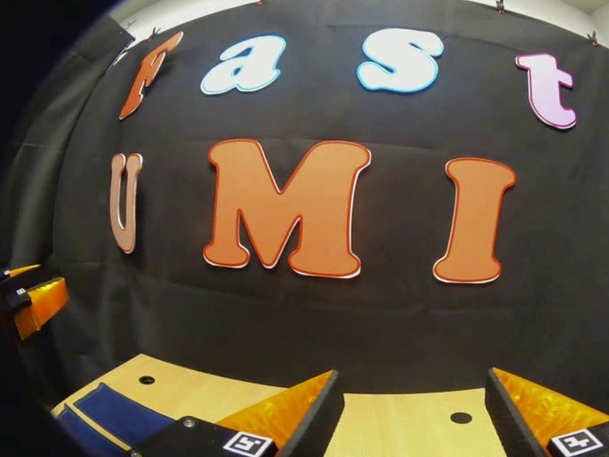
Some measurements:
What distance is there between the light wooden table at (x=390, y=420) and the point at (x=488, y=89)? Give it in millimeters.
Approximately 916 mm.
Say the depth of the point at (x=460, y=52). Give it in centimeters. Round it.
Looks like 50 cm.
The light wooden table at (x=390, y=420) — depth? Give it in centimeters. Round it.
Looks like 49 cm.
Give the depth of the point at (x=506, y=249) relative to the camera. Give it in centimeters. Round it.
It's 51 cm away.
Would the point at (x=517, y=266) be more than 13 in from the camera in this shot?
yes
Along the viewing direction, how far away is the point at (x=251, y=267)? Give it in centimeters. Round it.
The depth is 62 cm.
